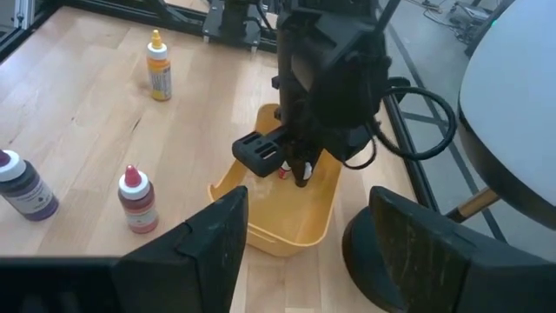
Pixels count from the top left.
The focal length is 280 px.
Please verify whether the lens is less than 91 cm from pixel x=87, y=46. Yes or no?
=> yes
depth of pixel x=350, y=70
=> 19.8 cm
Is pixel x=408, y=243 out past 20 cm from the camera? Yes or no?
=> no
